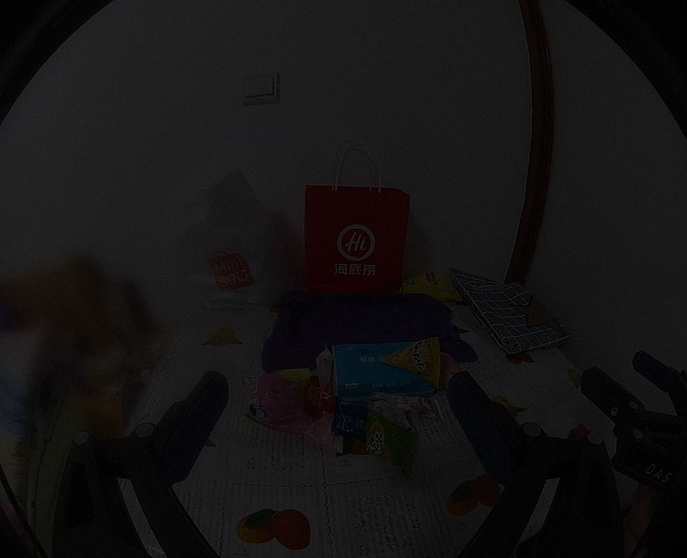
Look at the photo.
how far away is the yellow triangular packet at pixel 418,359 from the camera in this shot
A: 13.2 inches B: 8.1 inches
A: 13.2 inches
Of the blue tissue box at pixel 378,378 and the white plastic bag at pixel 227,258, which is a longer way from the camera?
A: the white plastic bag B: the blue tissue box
A: the white plastic bag
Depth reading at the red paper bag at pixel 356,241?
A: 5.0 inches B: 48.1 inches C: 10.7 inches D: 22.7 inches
D: 22.7 inches
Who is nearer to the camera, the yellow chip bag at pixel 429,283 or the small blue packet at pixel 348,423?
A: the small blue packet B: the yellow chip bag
A: the small blue packet
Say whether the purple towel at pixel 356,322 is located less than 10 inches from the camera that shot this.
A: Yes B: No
B: No
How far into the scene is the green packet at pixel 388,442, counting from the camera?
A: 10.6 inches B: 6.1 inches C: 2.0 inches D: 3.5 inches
A: 10.6 inches
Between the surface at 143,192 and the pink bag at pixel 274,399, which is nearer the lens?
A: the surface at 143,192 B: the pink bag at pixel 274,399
B: the pink bag at pixel 274,399
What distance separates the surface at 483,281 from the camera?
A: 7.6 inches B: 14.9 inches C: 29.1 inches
C: 29.1 inches
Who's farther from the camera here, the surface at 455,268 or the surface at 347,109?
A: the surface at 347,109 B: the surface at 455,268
B: the surface at 455,268
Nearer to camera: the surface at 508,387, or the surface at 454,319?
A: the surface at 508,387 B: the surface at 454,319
A: the surface at 508,387
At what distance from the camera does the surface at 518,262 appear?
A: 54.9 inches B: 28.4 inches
B: 28.4 inches
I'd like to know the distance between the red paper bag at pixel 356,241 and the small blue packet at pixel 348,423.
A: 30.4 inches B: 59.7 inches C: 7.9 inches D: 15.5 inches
D: 15.5 inches
